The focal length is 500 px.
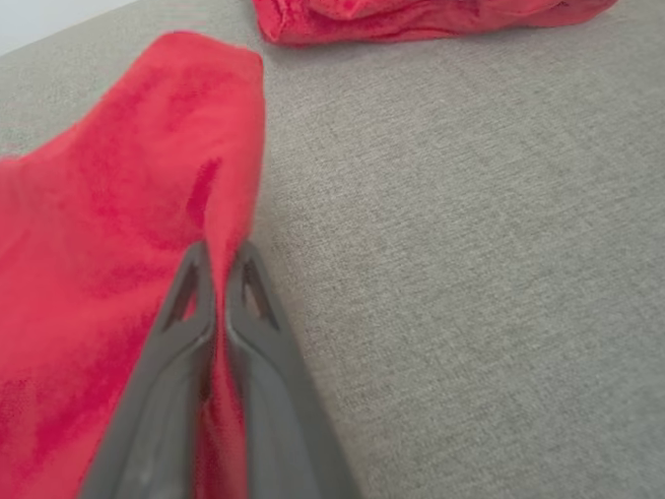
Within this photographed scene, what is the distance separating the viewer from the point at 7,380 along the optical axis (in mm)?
119

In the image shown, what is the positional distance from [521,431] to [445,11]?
0.603 ft

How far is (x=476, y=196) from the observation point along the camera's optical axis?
185mm

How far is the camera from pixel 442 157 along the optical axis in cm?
19.9

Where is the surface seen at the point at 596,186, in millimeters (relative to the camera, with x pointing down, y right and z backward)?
(-21, 87, -184)

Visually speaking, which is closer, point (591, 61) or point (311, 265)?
point (311, 265)

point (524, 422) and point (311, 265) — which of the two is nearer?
point (524, 422)

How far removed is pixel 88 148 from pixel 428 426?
12.5cm

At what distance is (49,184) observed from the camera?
143mm

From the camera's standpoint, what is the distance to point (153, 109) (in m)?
0.139

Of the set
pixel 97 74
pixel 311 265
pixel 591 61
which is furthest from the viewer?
pixel 97 74

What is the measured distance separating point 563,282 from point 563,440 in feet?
0.157

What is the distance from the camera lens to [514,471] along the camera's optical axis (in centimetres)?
13.1

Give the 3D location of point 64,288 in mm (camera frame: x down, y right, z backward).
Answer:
(11, -79, -137)

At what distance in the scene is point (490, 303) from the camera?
6.30 inches

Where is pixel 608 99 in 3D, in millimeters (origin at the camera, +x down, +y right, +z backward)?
(-58, 105, -211)

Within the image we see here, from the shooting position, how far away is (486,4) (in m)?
0.226

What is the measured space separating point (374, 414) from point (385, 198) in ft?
0.260

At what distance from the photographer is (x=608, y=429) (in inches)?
5.35

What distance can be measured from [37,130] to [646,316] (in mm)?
273

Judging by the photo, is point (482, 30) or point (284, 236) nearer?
point (284, 236)

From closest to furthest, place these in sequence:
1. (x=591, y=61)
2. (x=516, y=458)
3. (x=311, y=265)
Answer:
(x=516, y=458), (x=311, y=265), (x=591, y=61)

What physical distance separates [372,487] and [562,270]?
8.7 centimetres
